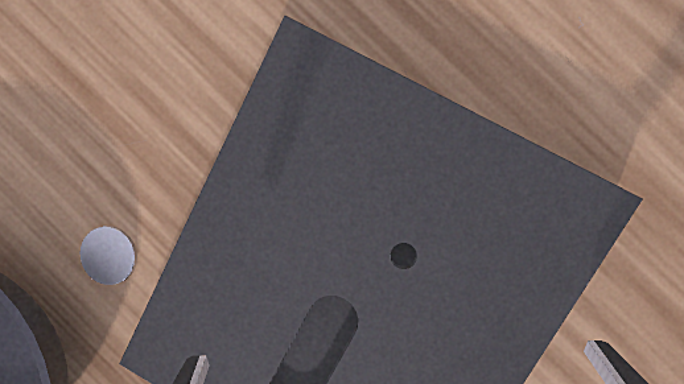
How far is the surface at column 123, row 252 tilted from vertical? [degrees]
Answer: 90 deg
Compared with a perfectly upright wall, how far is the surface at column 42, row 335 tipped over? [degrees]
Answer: 24 deg
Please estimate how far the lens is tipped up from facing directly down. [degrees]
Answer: 7 deg
